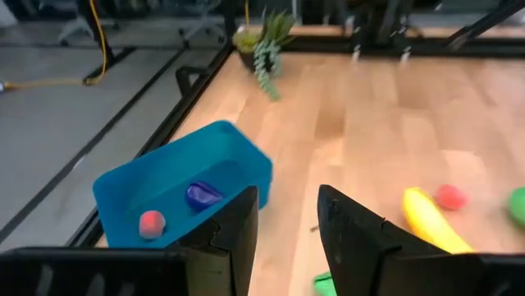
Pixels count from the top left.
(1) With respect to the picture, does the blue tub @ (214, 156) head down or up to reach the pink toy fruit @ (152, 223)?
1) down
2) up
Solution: 1
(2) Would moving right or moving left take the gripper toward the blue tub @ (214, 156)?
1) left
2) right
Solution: 1
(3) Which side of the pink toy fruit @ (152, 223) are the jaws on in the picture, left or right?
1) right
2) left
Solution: 1
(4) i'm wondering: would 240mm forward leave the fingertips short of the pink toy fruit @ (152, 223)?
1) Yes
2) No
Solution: 2
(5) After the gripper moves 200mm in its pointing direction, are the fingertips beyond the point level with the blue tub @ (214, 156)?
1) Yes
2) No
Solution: 2
